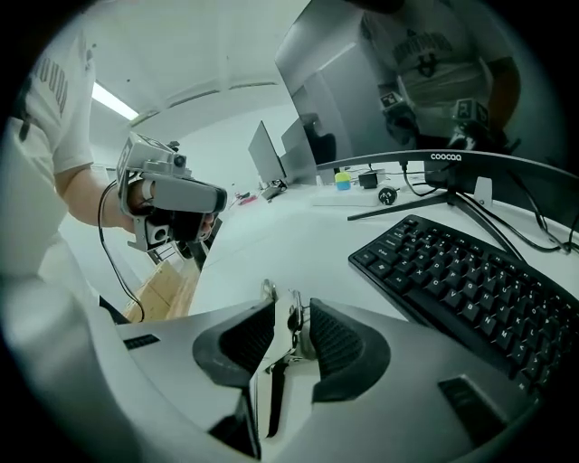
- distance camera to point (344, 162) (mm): 283
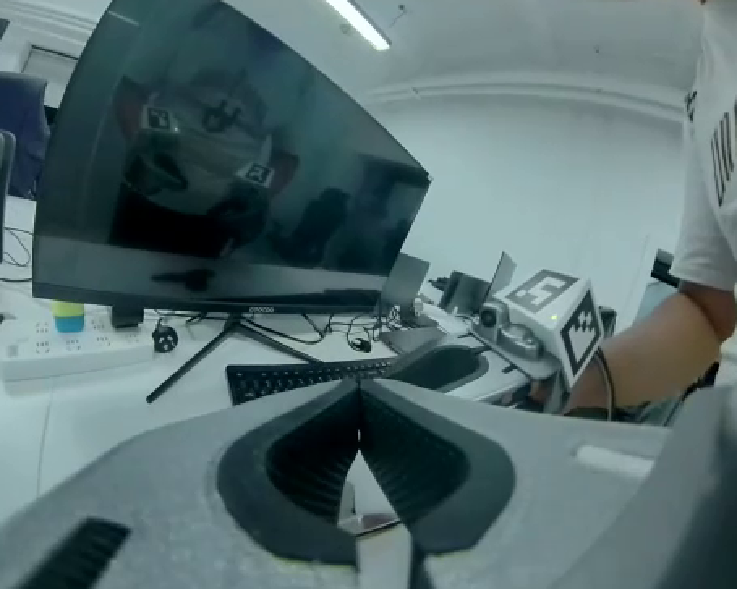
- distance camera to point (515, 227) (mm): 2051
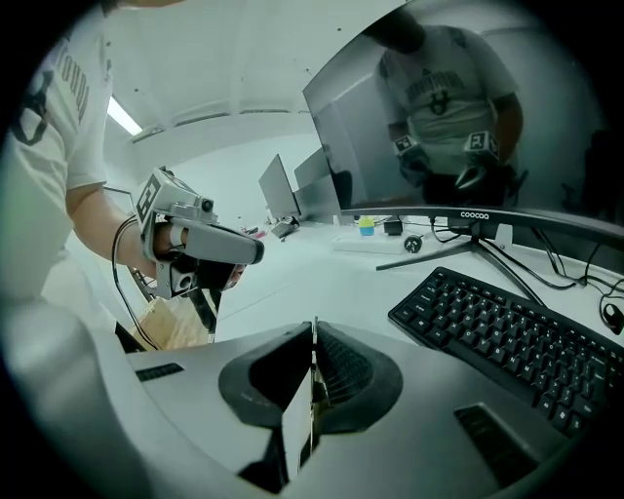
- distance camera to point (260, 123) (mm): 2750
